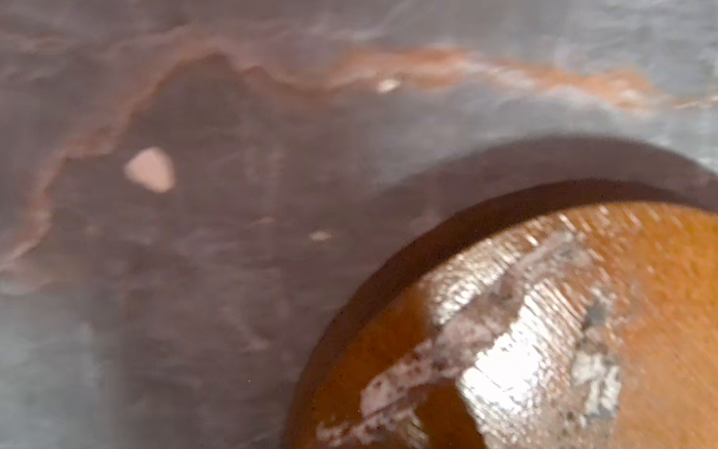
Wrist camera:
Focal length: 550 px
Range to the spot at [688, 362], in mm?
97 millimetres
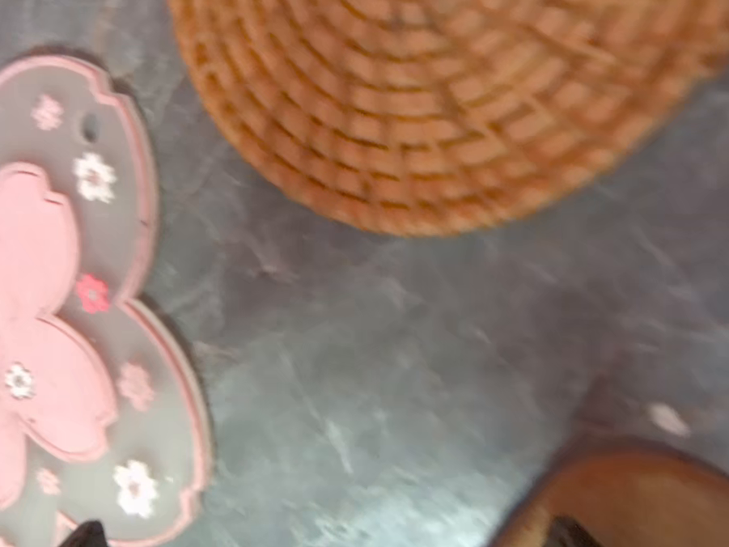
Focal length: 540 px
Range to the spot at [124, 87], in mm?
122 millimetres
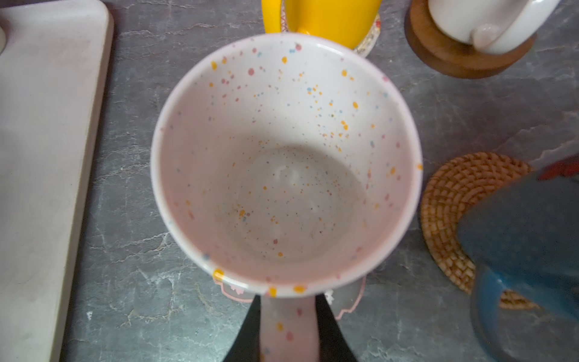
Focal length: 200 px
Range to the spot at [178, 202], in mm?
67 millimetres
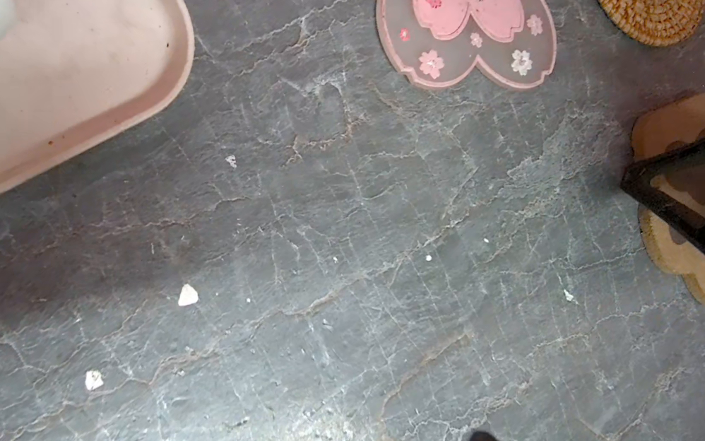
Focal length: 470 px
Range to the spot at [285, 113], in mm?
226 millimetres
